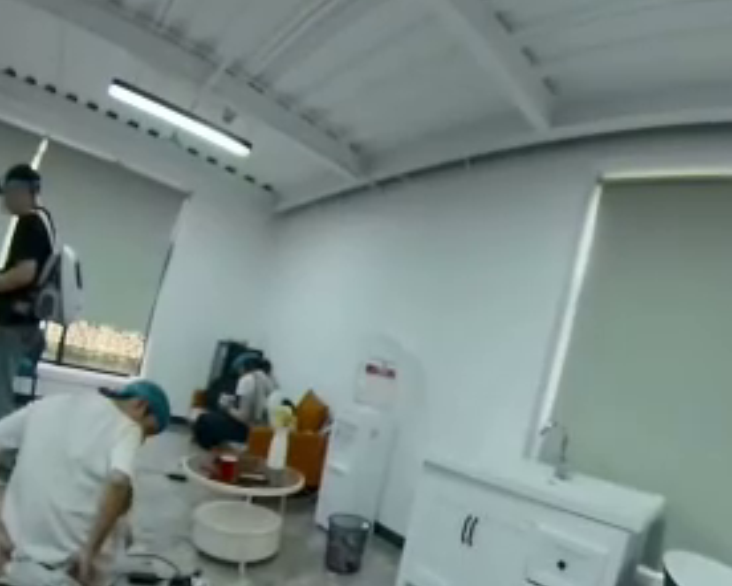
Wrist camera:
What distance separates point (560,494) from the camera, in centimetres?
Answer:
114 centimetres
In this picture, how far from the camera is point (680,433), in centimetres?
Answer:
132 centimetres
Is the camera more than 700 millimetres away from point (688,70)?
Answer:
Yep
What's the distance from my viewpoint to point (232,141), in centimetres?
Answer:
336 centimetres
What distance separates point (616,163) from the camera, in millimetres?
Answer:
2050 millimetres
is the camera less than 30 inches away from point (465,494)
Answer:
Nope
